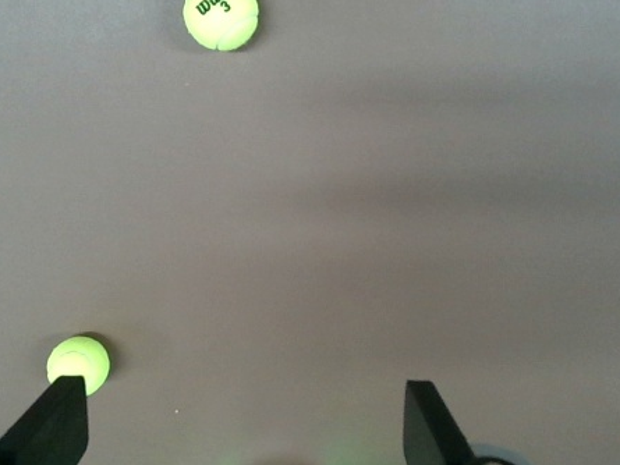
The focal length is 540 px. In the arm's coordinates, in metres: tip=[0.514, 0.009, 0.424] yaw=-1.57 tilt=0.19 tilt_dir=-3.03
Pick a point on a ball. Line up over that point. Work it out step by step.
Ball: pixel (222, 9)
Going straight down, the gripper lands at: (261, 156)
Offset right in the picture ≈ -0.029 m
Offset up in the picture ≈ 0.144 m
Picture right, in the arm's axes = (cos(yaw), sin(yaw)) = (cos(-1.57), sin(-1.57)) = (0.001, -1.000)
Picture up, in the arm's axes = (-sin(yaw), cos(yaw)) = (1.000, 0.001)
Move = offset right × picture right + offset up × picture up = -0.029 × (0.001, -1.000) + 0.144 × (1.000, 0.001) = (0.144, 0.029) m
Goal = tip + move = (0.514, 0.009) + (0.144, 0.029) = (0.658, 0.038) m
Distance to move = √(0.144² + 0.029²) = 0.147 m
Already lined up (within 0.02 m)? 0.147 ≥ 0.02, so no
